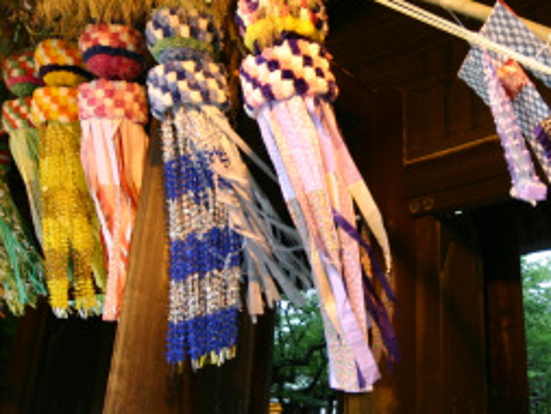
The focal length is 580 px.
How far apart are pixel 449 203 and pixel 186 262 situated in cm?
332

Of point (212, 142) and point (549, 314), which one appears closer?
point (212, 142)

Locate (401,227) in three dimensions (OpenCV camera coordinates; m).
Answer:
(1.53, 0.25, 6.76)

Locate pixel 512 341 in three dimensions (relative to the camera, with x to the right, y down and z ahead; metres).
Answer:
(3.59, 2.02, 8.30)

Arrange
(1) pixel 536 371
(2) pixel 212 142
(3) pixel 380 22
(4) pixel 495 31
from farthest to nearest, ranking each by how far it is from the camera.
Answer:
(1) pixel 536 371, (3) pixel 380 22, (2) pixel 212 142, (4) pixel 495 31

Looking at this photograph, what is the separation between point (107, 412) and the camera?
4300mm

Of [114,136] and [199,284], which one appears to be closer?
[199,284]

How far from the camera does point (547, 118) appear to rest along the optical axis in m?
2.46

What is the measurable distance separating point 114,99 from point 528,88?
3.38m

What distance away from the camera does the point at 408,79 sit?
6.99m

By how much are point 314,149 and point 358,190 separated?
0.35m

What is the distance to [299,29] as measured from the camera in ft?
12.3

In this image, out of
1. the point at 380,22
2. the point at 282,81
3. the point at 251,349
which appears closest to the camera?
the point at 282,81

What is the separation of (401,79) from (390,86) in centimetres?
18

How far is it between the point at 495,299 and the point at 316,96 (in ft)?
20.5

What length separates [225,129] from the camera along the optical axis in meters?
4.25

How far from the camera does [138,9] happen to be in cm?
495

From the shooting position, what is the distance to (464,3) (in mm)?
2527

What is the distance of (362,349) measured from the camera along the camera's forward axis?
2.88 m

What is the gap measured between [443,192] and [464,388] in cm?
232

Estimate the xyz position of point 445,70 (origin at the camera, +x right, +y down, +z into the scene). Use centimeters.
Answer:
(197, -156, 646)

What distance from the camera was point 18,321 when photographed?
14385 mm

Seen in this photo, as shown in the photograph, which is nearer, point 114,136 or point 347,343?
point 347,343
